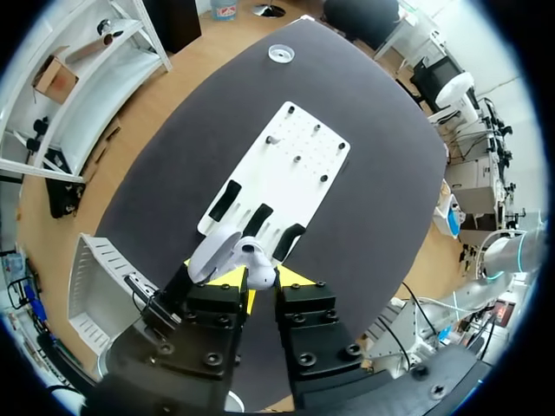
The point at (215, 66) sits 105 centimeters from the camera.
Relative to the camera, the point at (402, 222) sits at a depth of 36 centimeters.
The 3D distance between the point at (166, 232) and the point at (396, 194) comes to 50 centimeters.
